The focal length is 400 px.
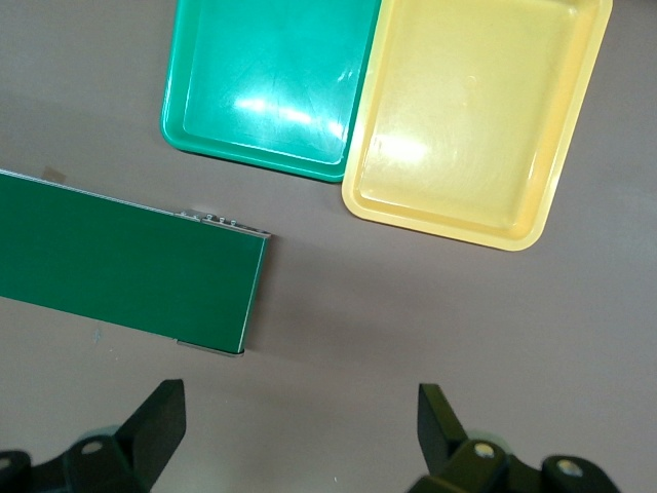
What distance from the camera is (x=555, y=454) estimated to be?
0.59m

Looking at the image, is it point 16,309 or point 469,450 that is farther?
point 16,309

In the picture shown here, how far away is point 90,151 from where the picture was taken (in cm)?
52.3

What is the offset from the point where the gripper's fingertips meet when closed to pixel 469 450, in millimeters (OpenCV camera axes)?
(48, -6, -59)

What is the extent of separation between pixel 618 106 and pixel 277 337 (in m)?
0.55

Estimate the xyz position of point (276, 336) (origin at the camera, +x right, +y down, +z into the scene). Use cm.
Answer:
(-7.7, 12.5, 56.2)

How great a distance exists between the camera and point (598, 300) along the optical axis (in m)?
0.55

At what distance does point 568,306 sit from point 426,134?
12.28 inches

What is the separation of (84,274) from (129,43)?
29.6 cm

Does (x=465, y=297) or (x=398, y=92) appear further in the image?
(x=465, y=297)

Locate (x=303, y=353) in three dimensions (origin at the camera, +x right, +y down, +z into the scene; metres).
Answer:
(-0.040, 0.150, 0.566)

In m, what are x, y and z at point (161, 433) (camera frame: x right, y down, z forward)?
(-0.056, 0.061, 0.130)

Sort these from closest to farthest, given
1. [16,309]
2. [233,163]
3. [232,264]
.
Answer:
[232,264]
[233,163]
[16,309]

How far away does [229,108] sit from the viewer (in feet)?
1.67

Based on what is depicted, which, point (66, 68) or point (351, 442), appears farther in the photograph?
point (351, 442)

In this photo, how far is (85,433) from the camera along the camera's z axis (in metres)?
0.59

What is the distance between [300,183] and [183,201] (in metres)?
0.16

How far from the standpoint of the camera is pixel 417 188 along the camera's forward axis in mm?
525

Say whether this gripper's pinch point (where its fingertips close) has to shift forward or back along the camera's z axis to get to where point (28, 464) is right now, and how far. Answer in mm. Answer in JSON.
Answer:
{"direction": "back", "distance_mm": 54}

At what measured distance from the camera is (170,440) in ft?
0.45

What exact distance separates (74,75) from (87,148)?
9.2 centimetres

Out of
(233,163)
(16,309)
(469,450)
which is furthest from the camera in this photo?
(16,309)

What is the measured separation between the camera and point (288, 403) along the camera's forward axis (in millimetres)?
579

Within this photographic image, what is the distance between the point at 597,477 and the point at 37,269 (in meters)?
0.57

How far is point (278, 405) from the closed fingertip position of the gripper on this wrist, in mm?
454

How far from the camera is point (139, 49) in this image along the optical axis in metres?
0.50

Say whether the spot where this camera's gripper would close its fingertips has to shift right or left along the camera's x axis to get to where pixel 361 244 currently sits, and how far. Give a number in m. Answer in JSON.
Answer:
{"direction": "right", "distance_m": 0.052}
